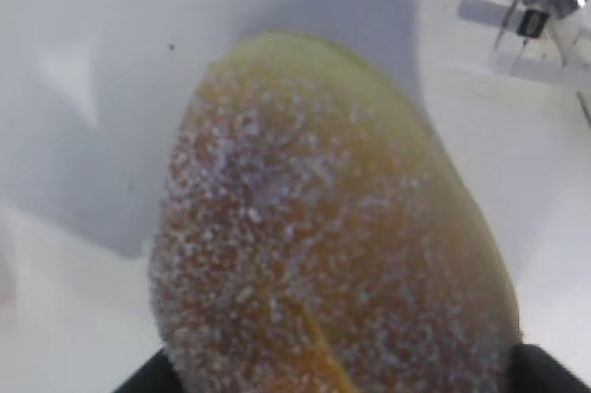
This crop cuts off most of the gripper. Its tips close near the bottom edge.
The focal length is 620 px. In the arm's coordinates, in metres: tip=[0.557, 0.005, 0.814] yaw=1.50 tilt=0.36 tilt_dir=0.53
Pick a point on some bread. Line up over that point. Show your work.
Bread: pixel (334, 300)
Where the gripper would land: (351, 389)
Error right in the picture ≈ -0.007 m
Error up in the picture ≈ 0.040 m
Picture right, in the arm's axes = (cos(yaw), sin(yaw)) = (cos(1.50), sin(1.50)) = (0.071, 0.997)
Picture up, in the arm's axes = (-sin(yaw), cos(yaw)) = (-0.997, 0.071)
Move = error right * picture right + error up * picture up = -0.007 * (0.071, 0.997) + 0.040 * (-0.997, 0.071) = (-0.040, -0.004) m
New position = tip + move = (0.557, 0.005) + (-0.040, -0.004) = (0.517, 0.001) m
Length of the move = sqrt((-0.040)^2 + (-0.004)^2) = 0.040 m
Lined up already (within 0.02 m)? 0.040 >= 0.02, so no
